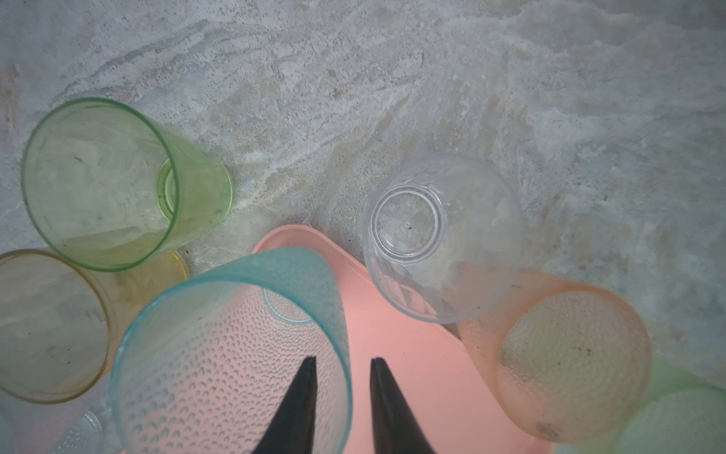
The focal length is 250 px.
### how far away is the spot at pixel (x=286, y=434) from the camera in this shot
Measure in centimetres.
6

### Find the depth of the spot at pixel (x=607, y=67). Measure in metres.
0.18

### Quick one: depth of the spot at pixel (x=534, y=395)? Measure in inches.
6

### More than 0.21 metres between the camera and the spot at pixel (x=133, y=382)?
no

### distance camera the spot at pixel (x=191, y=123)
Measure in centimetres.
19

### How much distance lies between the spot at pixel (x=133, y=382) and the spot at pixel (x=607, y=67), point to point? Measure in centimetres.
31

